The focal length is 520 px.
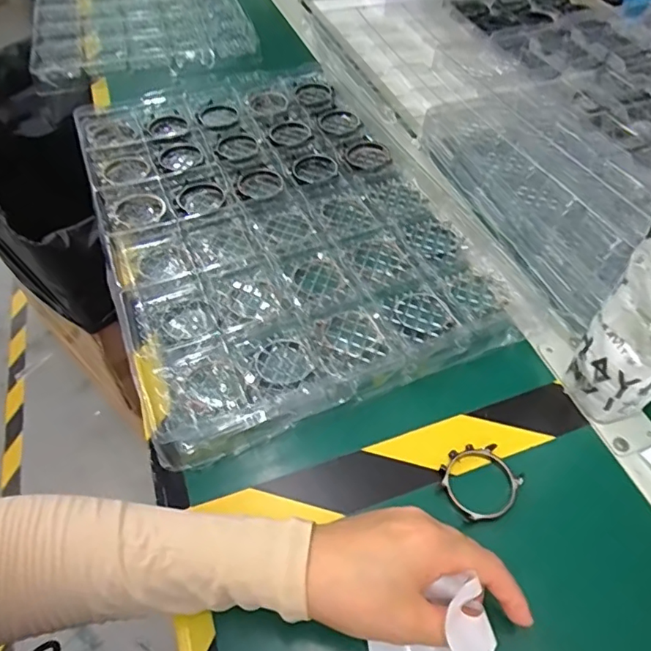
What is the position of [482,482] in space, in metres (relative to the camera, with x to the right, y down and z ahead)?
(0.103, 0.103, 0.344)

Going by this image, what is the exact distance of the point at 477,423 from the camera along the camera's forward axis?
1.207 ft

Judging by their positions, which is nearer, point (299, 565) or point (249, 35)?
point (299, 565)

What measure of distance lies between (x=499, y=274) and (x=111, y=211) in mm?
353

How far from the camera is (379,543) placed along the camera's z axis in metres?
0.261

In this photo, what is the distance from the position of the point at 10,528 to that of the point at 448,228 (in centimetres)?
39.9

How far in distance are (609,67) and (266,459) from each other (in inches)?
23.19

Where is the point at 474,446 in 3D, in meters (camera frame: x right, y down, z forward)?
(0.102, 0.082, 0.356)

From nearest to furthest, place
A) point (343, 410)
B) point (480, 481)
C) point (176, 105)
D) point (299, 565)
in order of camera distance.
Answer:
point (299, 565) → point (480, 481) → point (343, 410) → point (176, 105)

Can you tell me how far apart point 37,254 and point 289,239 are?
0.407 meters

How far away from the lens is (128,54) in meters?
0.748

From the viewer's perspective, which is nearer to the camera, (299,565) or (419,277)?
(299,565)

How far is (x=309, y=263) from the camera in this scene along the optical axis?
17.95 inches

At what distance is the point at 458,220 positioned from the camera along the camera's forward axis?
483mm

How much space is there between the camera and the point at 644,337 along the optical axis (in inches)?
11.91

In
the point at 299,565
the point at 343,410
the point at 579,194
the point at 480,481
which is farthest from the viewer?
the point at 579,194

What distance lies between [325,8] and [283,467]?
745mm

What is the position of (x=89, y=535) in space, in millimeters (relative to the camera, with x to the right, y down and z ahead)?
(-126, 112, 278)

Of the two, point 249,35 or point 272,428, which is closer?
point 272,428

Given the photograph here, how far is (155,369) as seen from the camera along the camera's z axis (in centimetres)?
37.6

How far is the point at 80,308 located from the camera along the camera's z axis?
756 millimetres

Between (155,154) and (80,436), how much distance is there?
3.091 feet

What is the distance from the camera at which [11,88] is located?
968 mm
